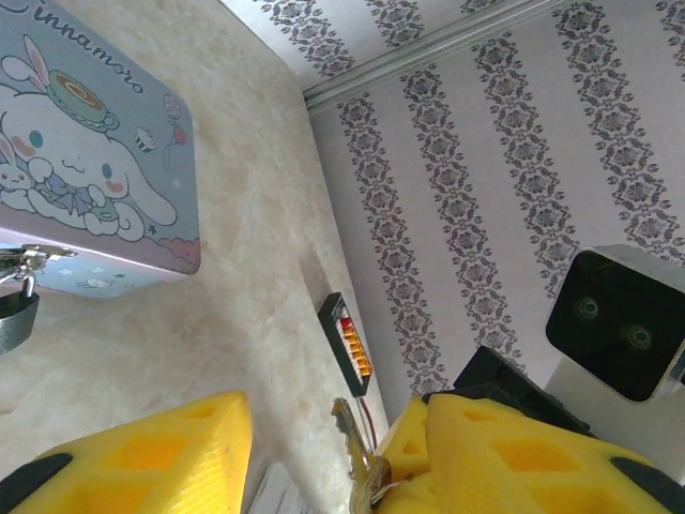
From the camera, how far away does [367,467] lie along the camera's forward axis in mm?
107

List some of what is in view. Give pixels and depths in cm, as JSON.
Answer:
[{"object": "padlock", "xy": [16, 316], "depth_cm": 19.8}, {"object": "key", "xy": [359, 450], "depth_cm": 10.3}]

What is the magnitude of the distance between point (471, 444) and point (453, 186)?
0.734 metres

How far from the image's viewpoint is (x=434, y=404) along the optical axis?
0.087 metres

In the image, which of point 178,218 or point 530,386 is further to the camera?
point 178,218

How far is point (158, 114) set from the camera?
0.260 m

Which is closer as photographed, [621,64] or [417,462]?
[417,462]

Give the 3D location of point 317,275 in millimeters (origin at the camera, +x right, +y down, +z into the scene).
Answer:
(-26, 22, 613)

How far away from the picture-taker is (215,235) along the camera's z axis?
412 mm

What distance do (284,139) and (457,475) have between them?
2.015 feet

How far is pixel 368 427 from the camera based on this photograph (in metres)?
0.641

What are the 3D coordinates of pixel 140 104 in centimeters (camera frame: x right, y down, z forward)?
(-11.5, -9.2, 24.7)

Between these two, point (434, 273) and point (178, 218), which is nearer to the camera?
point (178, 218)

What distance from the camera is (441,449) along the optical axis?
8.2 cm

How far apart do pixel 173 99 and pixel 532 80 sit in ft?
2.135

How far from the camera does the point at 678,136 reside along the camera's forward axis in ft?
2.079

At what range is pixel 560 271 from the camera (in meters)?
0.690

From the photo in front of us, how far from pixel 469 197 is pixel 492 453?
2.386ft
